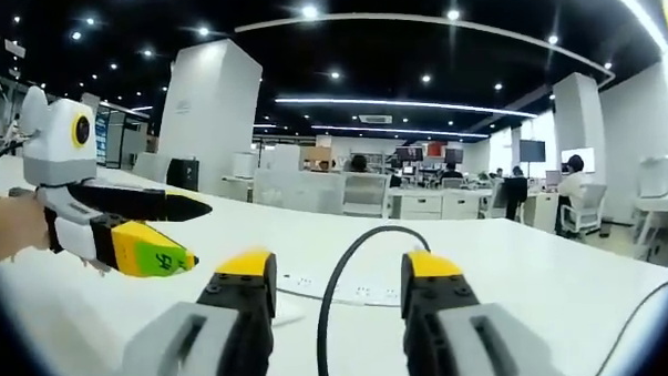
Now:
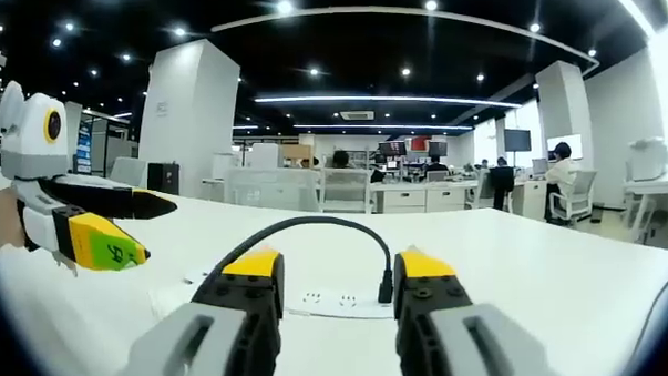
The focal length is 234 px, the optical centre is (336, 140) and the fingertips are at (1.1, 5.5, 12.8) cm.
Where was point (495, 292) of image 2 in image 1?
[503, 294]
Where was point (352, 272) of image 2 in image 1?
[370, 271]
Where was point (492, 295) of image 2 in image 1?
[499, 297]
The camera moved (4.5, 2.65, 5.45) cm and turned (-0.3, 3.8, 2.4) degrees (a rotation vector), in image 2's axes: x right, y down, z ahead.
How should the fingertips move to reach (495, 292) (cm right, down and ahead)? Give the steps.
Match in image 1: (503, 294)
Lens distortion: too large to triangulate
Depth ≈ 19.1 cm
Right of the camera ≈ 19.5 cm
Down from the camera ≈ 18.7 cm
Offset = (right, down, depth) - fingertips = (19.5, 18.7, 19.1) - (1.1, 5.5, 12.8) = (18.4, 13.2, 6.3) cm
Is that point where the fingertips would close? no
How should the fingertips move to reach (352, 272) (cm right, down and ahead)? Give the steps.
Match in image 1: (370, 271)
Lens distortion: too large to triangulate
Depth ≈ 30.5 cm
Right of the camera ≈ 2.4 cm
Down from the camera ≈ 19.4 cm
Offset = (right, down, depth) - fingertips = (2.4, 19.4, 30.5) - (1.1, 5.5, 12.8) = (1.3, 13.9, 17.7) cm
Is that point where the fingertips would close? no
